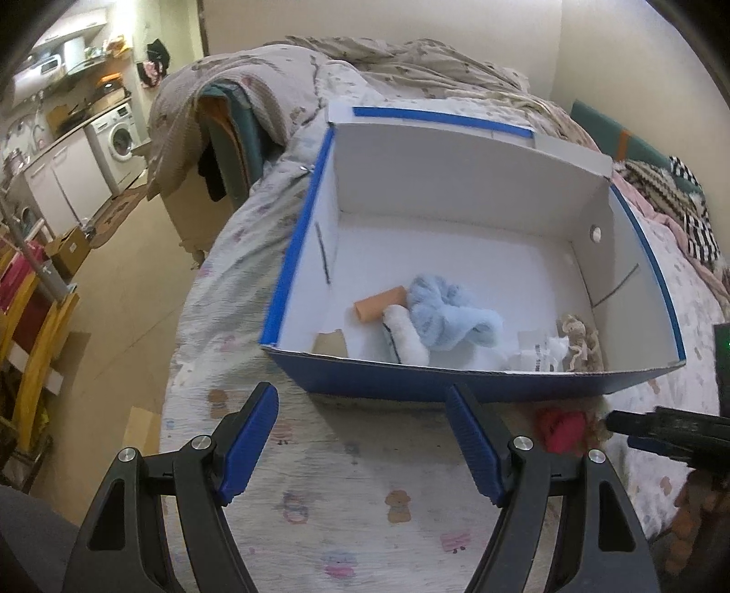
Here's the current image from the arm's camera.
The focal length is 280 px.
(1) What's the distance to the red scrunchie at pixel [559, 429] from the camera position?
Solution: 18.0 centimetres, roughly.
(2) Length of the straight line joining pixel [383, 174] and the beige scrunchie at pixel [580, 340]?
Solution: My estimate is 26.7 centimetres.
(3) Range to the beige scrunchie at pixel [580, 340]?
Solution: 21.9 centimetres, roughly.
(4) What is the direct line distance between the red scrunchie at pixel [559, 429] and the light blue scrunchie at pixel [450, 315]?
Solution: approx 14.4 centimetres
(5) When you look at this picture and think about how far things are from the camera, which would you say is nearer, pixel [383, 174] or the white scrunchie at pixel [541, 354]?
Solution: The closer one is the white scrunchie at pixel [541, 354].
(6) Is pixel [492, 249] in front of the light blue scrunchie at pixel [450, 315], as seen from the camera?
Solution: no
